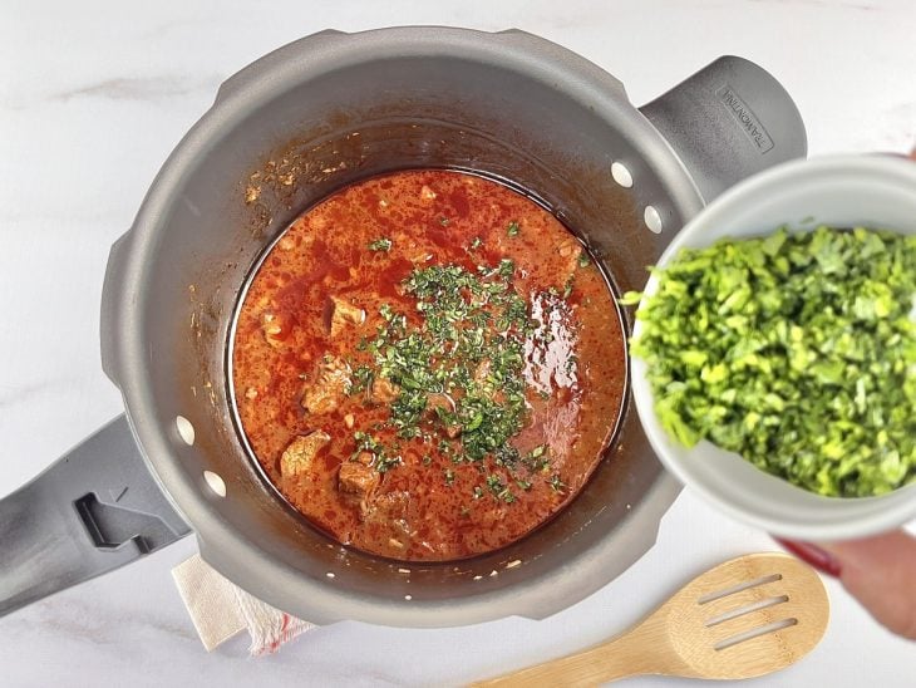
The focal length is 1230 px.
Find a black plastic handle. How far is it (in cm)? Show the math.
Pixel: (728, 123)
Edge pixels: (640, 111), (803, 127)
Size in pixels = √((803 − 640)² + (127 − 111)²) = 164 px
True size ≈ 6.6 cm
Depth = focal length × true size / size in pixels = 1230 × 6.6 / 164 = 49.5 cm
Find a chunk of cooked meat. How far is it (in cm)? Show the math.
Pixel: (328, 386)
Edge pixels: (313, 412), (341, 359)
Size in pixels = √((341 − 313)² + (412 − 359)²) = 60 px
True size ≈ 2.7 cm
Depth = focal length × true size / size in pixels = 1230 × 2.7 / 60 = 55.4 cm
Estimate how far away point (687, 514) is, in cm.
58.1
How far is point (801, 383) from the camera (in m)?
0.408
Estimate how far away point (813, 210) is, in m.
0.423
